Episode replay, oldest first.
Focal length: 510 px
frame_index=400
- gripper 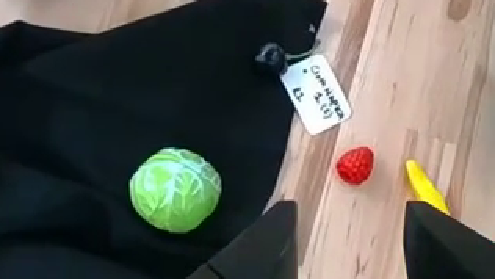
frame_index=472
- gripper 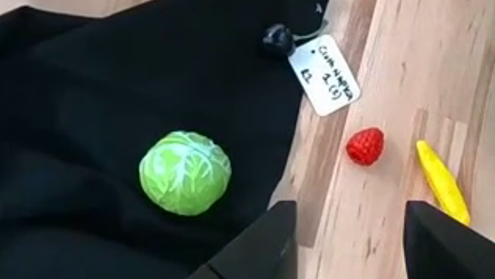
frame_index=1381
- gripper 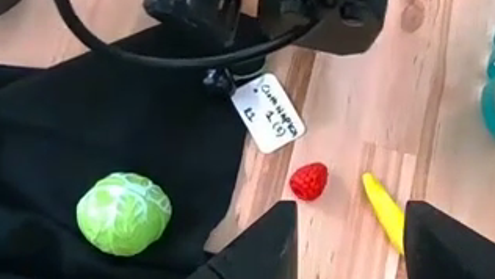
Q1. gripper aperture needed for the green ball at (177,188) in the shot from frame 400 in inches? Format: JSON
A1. {"result_in": 1.9}

